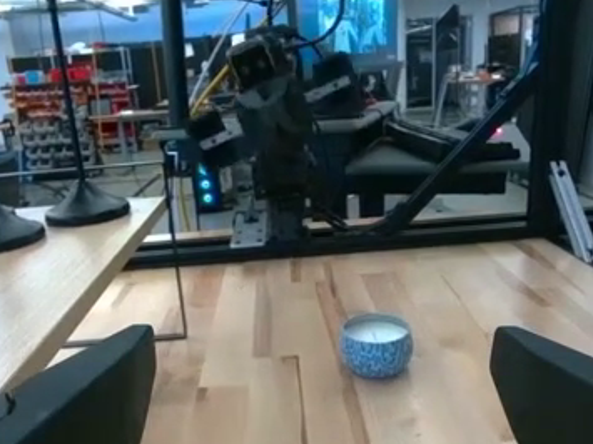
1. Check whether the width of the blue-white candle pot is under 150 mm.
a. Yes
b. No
a
